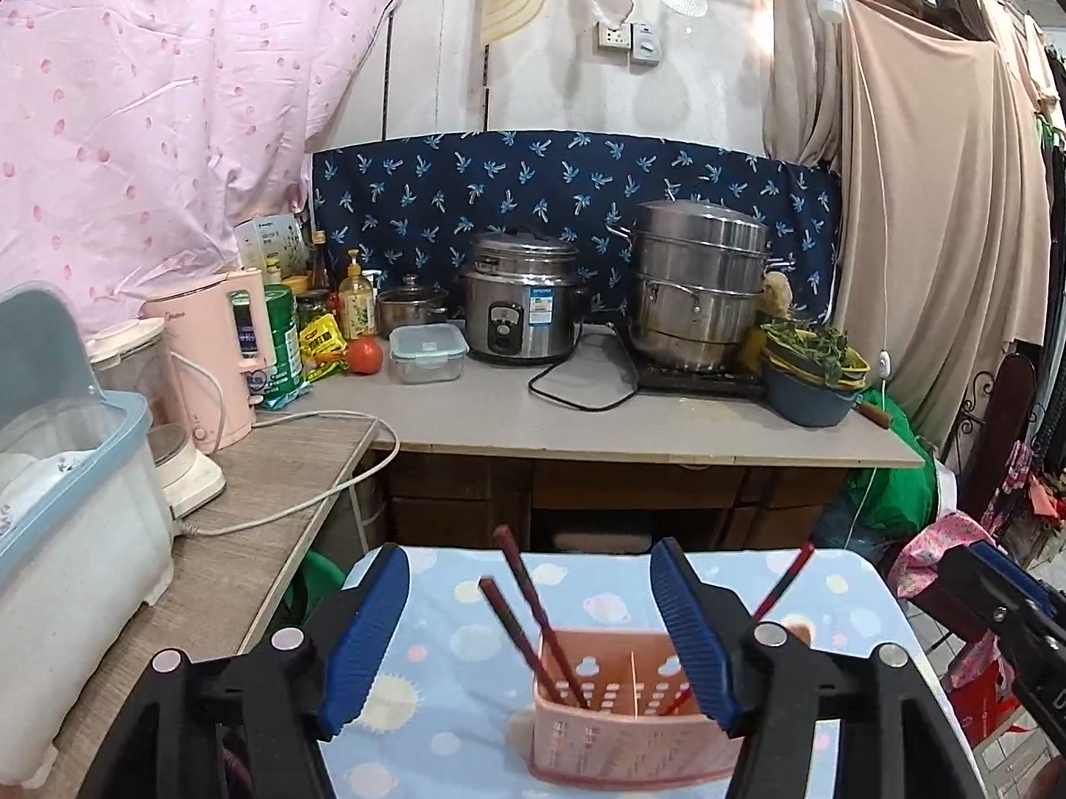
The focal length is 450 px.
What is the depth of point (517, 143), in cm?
95.9
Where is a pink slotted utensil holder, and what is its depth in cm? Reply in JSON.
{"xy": [629, 722], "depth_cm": 20.8}
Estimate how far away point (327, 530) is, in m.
0.73
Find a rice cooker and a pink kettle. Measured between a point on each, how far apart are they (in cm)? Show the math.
Rice cooker: at (523, 303), depth ≈ 87.2 cm
Pink kettle: at (221, 347), depth ≈ 53.4 cm
Difference across the image ≈ 44.9 cm
Depth difference = 87.2 - 53.4 = 33.8 cm
Distance = √(difference across the image² + depth difference²) = √(44.9² + 33.8²) = 56.2 cm
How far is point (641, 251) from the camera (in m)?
0.82
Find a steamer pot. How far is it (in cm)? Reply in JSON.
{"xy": [699, 285], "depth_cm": 76.4}
